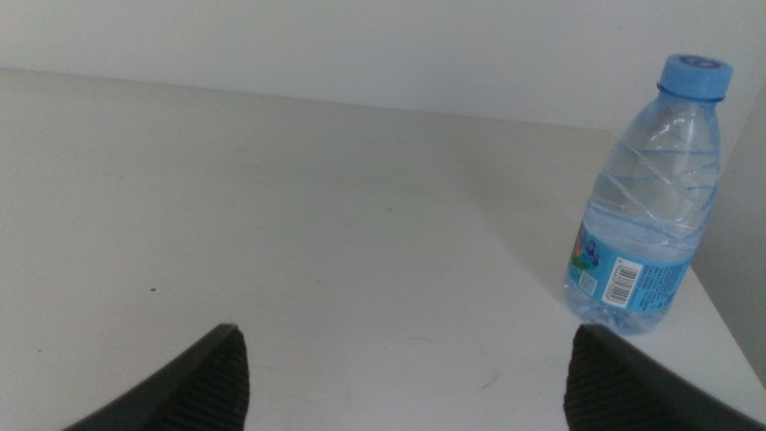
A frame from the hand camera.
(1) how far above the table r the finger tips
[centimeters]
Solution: approximately 14.9 centimetres
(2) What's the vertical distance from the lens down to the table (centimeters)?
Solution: approximately 24.0 centimetres
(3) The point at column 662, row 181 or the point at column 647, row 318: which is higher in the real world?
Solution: the point at column 662, row 181
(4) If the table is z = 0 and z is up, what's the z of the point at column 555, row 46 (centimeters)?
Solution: approximately 8.6 centimetres
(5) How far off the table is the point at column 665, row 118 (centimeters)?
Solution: approximately 13.8 centimetres
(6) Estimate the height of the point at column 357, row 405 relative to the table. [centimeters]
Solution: approximately 0.0 centimetres
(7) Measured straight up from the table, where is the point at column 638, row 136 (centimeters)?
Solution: approximately 12.4 centimetres
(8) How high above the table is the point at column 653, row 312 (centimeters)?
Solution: approximately 2.5 centimetres
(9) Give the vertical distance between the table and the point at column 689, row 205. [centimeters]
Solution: approximately 9.9 centimetres
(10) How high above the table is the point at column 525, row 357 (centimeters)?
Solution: approximately 0.0 centimetres
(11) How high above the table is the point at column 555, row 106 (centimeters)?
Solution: approximately 2.0 centimetres
